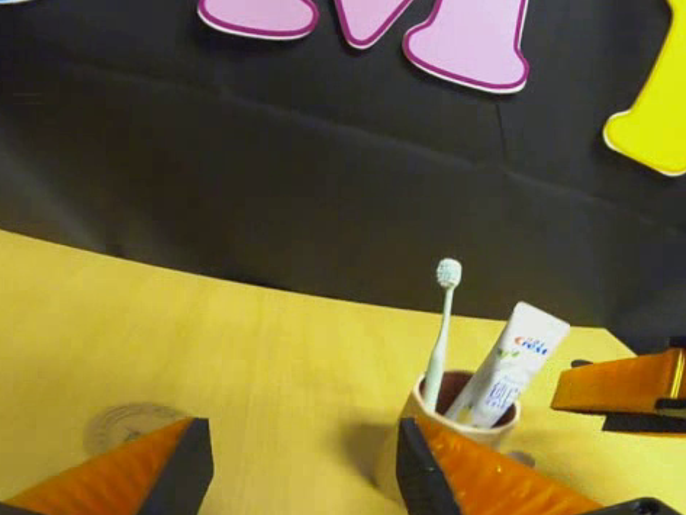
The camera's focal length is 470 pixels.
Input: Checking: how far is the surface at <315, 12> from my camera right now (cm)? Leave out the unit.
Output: 39.9
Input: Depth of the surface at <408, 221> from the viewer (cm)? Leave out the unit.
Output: 55.1
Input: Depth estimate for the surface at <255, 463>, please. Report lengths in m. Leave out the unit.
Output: 0.300
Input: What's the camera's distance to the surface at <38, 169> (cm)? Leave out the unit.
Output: 46.4
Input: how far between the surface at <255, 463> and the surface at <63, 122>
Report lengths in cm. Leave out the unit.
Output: 44.2
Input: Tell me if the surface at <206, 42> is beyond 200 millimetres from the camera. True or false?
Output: true
